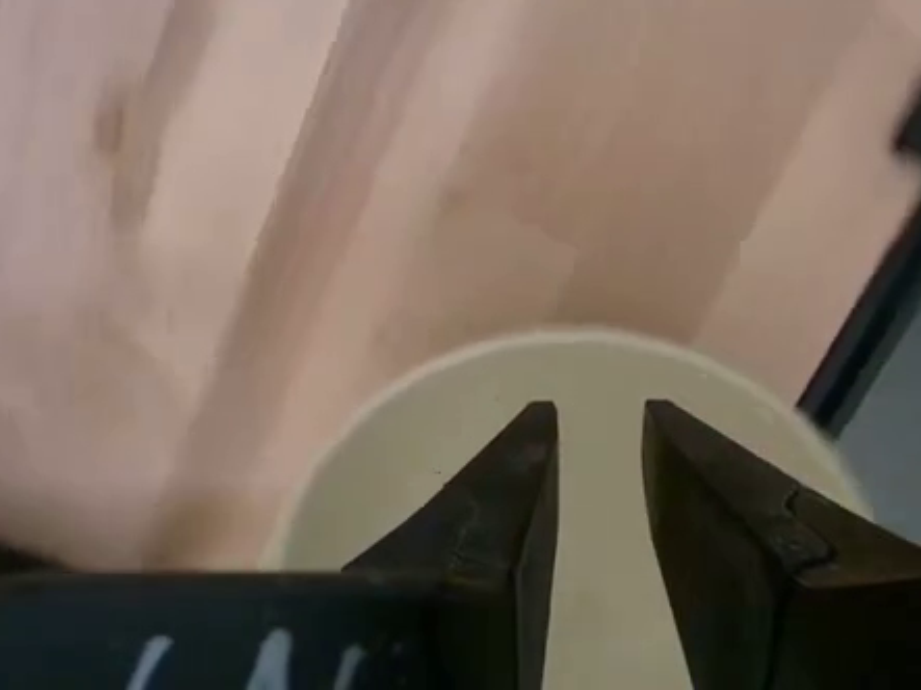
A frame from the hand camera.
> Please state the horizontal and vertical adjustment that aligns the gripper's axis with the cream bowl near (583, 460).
2 millimeters right; 64 millimeters down.
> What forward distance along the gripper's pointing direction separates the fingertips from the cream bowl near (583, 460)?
98 millimeters.
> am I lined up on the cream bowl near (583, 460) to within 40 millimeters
No.
